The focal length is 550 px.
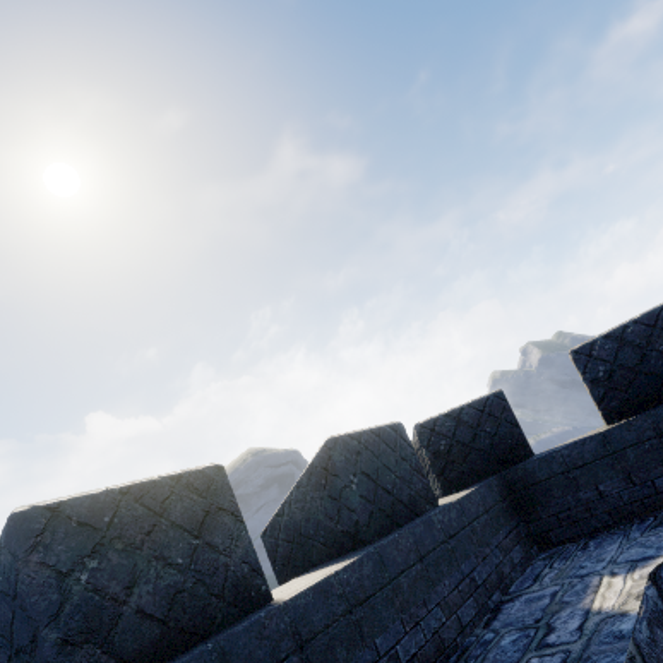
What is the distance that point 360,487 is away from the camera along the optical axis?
4710mm

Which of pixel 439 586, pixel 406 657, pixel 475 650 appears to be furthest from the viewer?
pixel 439 586

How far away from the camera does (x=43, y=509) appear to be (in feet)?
9.14

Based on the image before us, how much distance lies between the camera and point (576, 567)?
15.8 feet

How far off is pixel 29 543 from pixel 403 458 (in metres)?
3.56

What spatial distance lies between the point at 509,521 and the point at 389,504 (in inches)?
74.1

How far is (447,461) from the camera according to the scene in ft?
22.0

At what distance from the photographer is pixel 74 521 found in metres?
2.86

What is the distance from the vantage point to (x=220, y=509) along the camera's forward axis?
3533 millimetres

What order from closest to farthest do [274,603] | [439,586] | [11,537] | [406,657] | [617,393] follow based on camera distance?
[11,537]
[274,603]
[406,657]
[439,586]
[617,393]

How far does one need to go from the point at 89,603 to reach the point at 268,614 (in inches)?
36.8

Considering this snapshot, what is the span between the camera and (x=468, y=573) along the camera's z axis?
4763 millimetres

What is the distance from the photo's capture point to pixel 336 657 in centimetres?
321

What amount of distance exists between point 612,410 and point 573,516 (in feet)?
4.26

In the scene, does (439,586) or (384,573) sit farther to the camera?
(439,586)

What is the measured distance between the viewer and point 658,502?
5384 mm

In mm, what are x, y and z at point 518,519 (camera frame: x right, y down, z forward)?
(2210, 2252, 6100)

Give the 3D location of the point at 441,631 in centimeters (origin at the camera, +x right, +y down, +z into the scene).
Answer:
(87, 239, 406)

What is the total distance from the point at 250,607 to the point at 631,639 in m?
2.30

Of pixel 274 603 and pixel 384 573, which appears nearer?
pixel 274 603

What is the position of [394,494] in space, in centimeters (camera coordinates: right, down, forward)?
(61, 157, 503)

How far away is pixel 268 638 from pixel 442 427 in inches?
170

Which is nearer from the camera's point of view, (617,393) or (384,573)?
(384,573)
